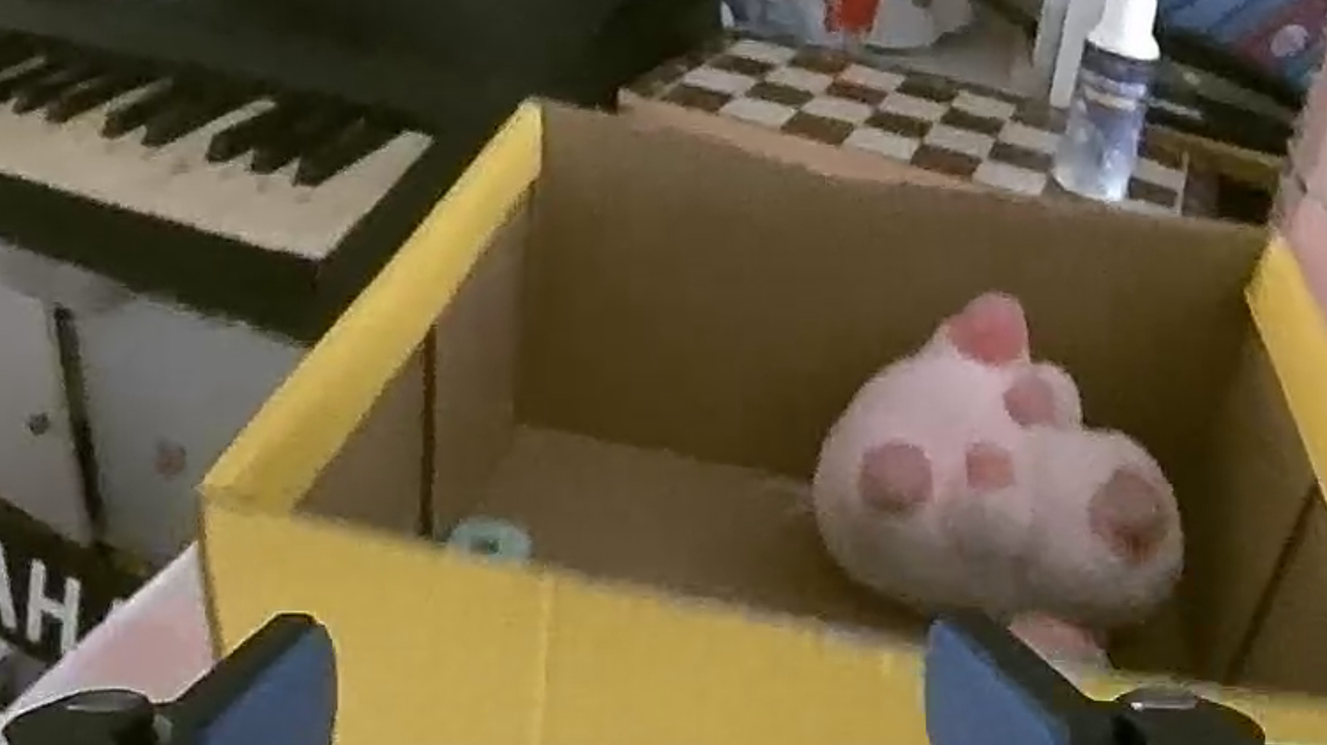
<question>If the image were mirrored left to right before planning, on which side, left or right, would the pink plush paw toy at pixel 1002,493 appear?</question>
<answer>left</answer>
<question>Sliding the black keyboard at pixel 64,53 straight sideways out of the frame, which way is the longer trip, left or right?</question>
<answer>right</answer>
